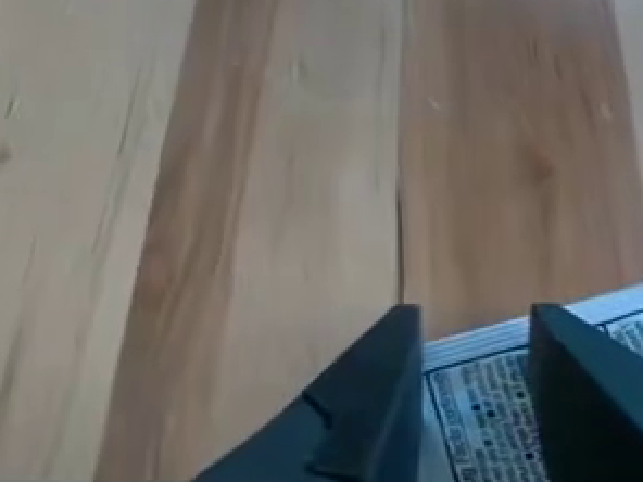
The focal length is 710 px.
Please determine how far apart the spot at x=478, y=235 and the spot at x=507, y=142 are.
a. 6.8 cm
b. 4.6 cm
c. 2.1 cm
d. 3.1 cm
c.
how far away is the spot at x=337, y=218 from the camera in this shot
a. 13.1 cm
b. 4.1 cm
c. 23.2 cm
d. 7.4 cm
a.
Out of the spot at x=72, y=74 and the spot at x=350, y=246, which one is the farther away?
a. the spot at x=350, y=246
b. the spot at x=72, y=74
b.
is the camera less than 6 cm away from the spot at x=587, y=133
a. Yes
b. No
b.
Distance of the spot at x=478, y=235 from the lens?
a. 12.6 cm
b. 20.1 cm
a.
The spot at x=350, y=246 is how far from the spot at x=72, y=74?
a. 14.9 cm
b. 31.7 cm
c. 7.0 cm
c.
